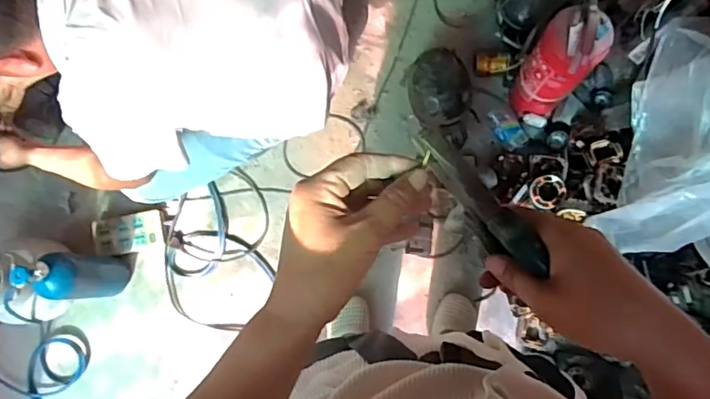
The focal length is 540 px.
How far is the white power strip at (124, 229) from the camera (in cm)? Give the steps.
Edges: (92, 239), (163, 228)
Real span ≈ 19.5 cm
Apparent span = √((163 - 92)² + (239 - 228)²) = 72 px
Depth = focal length × real span / apparent span = 540 × 19.5 / 72 = 146.2 cm
